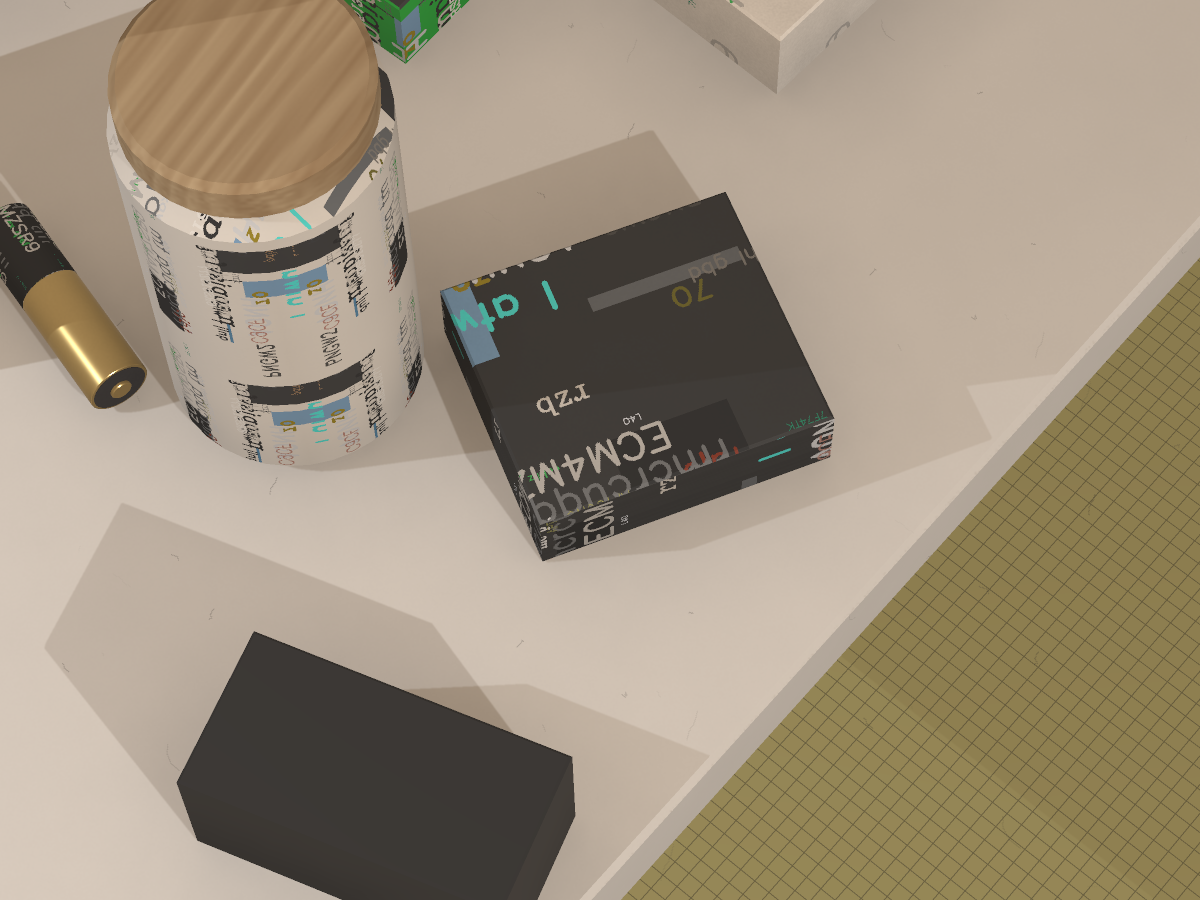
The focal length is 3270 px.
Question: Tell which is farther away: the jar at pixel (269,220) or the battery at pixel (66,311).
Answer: The battery

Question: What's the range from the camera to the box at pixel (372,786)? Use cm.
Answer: About 82.7 centimetres

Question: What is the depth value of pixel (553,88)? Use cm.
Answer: About 97.2 centimetres

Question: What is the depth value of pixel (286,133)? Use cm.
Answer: About 79.0 centimetres

